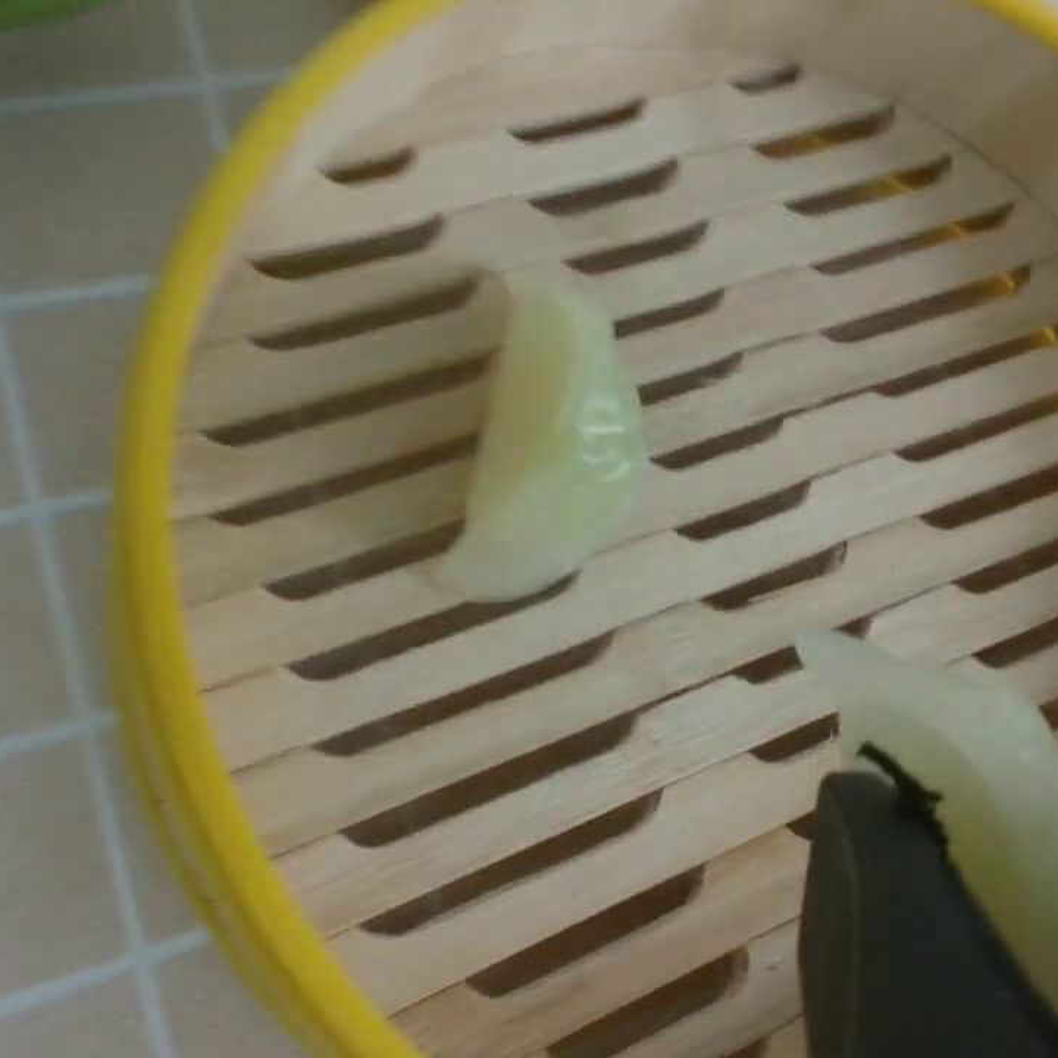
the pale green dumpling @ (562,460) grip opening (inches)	1.1
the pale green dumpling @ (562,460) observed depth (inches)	8.3
